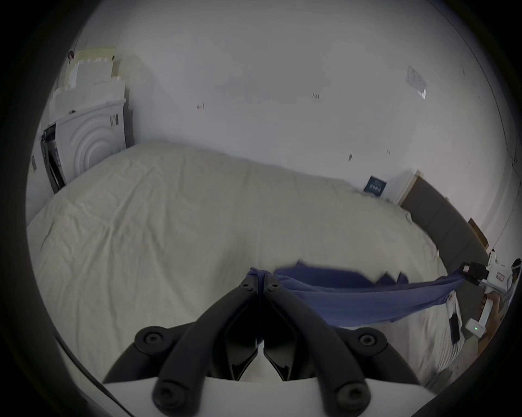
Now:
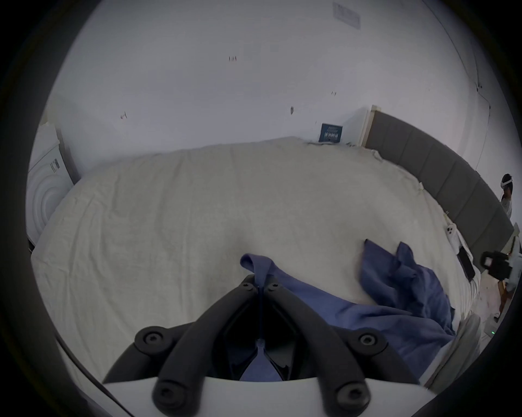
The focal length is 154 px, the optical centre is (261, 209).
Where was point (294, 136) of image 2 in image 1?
[344, 180]
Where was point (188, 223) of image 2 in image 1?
[260, 232]
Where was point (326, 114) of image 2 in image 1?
[376, 168]
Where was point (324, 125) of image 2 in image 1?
[371, 178]
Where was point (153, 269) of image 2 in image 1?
[225, 261]
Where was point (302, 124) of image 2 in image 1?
[354, 171]
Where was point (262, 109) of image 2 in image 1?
[326, 148]
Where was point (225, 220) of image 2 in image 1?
[291, 239]
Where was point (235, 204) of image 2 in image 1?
[298, 229]
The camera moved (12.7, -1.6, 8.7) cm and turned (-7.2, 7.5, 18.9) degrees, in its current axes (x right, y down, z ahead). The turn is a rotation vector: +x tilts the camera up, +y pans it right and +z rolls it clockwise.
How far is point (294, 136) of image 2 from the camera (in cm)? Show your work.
Same point in image 1: (344, 180)
Lens distortion: too large to triangulate
Depth ≈ 87.9 cm
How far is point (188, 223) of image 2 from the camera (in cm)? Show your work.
Same point in image 1: (260, 232)
Lens distortion: too large to triangulate
Depth ≈ 33.4 cm
